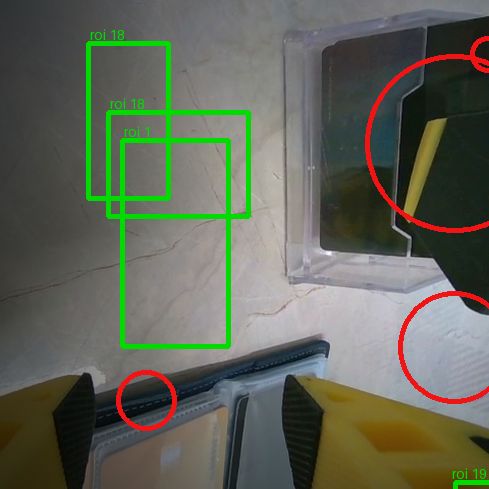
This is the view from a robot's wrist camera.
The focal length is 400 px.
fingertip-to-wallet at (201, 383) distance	7 centimetres
